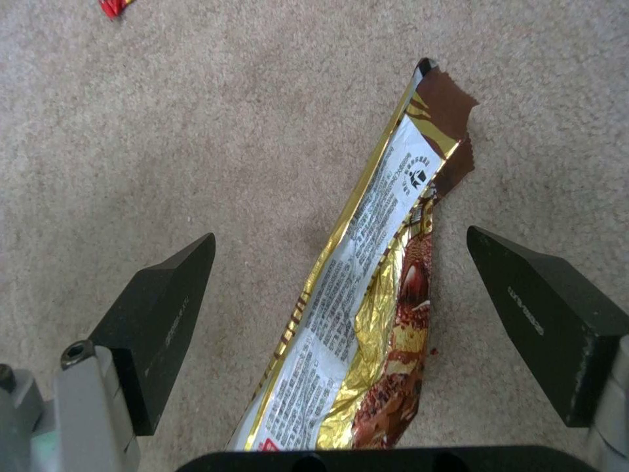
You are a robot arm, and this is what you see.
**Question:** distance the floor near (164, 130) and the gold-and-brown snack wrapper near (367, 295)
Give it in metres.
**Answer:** About 0.167 meters.

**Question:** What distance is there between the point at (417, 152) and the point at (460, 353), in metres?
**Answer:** About 0.073 meters.

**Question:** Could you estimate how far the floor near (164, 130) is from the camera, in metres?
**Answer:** About 0.223 meters.

